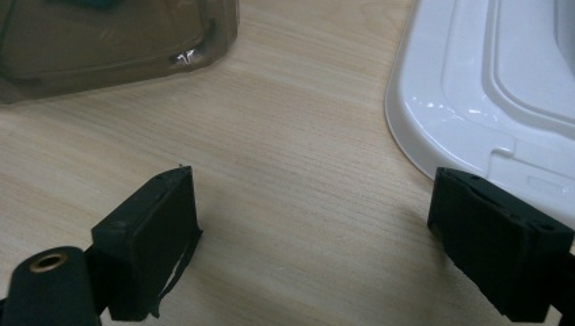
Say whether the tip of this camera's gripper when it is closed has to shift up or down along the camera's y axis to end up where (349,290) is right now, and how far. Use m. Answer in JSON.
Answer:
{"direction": "down", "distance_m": 0.034}

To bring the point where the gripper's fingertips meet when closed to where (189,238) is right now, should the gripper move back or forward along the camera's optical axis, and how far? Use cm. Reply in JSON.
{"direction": "back", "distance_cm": 2.5}

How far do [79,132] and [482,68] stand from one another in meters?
0.17

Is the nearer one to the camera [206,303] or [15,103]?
[206,303]

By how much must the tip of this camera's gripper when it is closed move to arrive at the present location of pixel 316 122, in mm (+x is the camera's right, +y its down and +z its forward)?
(4, -23, 12)

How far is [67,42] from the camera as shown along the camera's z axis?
0.14 metres

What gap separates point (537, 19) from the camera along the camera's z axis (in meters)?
0.14

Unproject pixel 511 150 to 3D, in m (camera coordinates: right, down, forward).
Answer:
(0.080, -0.004, 0.104)

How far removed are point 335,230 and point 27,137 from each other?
0.429 feet

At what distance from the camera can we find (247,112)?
12.7 centimetres

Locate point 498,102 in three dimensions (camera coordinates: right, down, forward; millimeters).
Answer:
(85, -24, 117)

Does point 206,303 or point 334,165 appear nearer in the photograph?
point 206,303

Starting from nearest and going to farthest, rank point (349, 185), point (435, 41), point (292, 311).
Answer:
point (292, 311) < point (349, 185) < point (435, 41)

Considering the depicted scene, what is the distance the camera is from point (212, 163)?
0.380 feet

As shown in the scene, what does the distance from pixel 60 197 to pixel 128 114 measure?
1.63 inches

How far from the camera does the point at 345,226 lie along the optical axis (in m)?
0.10

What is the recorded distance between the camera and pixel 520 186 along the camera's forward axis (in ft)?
0.32

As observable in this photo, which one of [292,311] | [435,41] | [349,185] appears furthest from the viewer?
[435,41]

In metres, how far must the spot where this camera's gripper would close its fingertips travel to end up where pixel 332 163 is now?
0.01

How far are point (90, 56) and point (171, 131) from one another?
0.205 feet

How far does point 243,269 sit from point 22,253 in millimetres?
76

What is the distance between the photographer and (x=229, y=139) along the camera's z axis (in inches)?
4.76

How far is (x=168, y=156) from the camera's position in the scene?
0.12 m

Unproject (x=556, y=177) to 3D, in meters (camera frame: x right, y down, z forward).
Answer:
(0.093, 0.005, 0.101)

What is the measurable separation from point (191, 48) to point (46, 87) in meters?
0.07

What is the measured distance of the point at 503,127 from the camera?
113 millimetres
